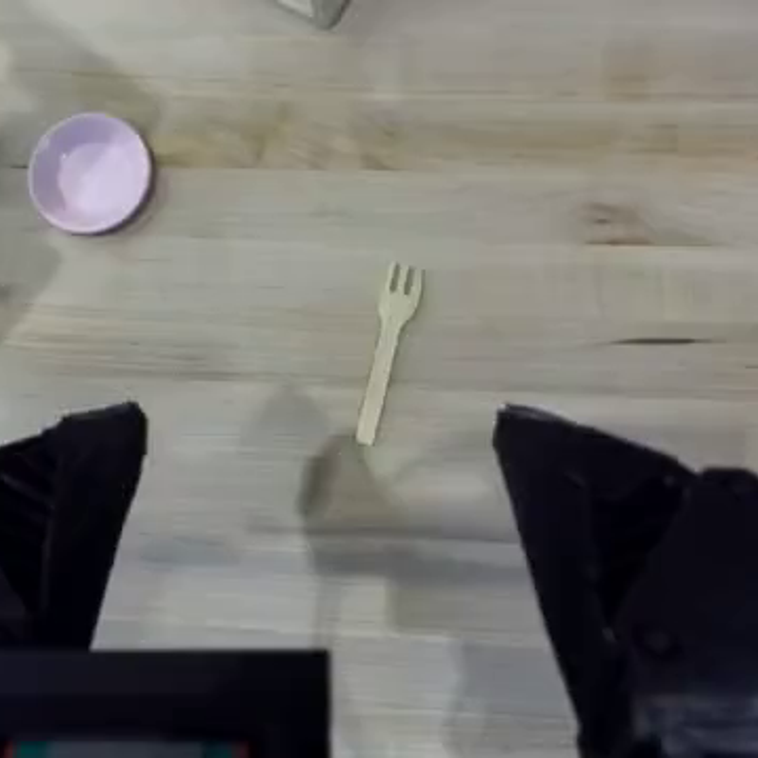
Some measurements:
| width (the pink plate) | 3 inches. |
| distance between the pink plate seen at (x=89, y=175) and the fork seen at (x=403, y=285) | 8 inches. |
